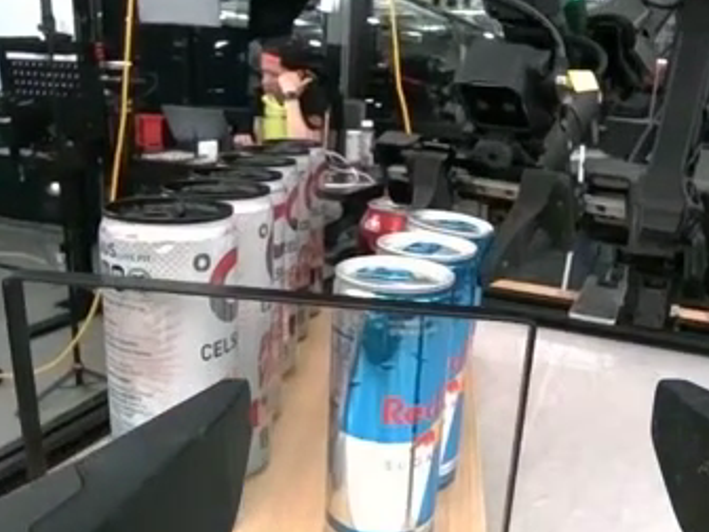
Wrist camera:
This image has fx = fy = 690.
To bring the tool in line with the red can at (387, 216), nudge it left.
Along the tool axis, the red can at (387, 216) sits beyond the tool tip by thirty-nine centimetres.
